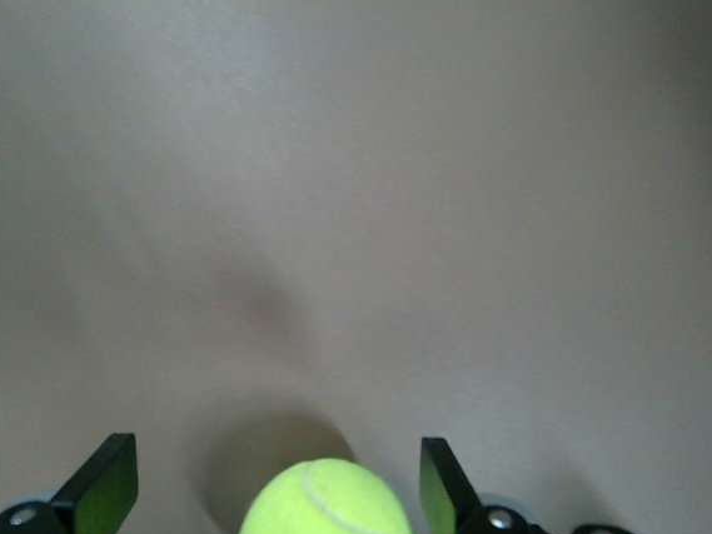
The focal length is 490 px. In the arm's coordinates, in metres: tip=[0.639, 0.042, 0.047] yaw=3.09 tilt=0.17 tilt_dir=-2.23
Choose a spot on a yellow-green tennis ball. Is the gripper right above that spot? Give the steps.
Yellow-green tennis ball: at (327, 514)
Where the gripper would land: (279, 413)
Error right in the picture: about 0.014 m
Error up in the picture: about -0.018 m
Picture right, in the arm's axes = (cos(yaw), sin(yaw)) = (cos(3.09), sin(3.09)) = (-0.999, 0.052)
Picture up, in the arm's axes = (-sin(yaw), cos(yaw)) = (-0.052, -0.999)
Move = error right * picture right + error up * picture up = 0.014 * (-0.999, 0.052) + (-0.018) * (-0.052, -0.999) = (-0.013, 0.019) m
New position = tip + move = (0.639, 0.042) + (-0.013, 0.019) = (0.626, 0.061) m
Length of the move = sqrt((-0.013)^2 + 0.019^2) = 0.023 m
Lined up (within 0.02 m)? 0.023 >= 0.02, so no
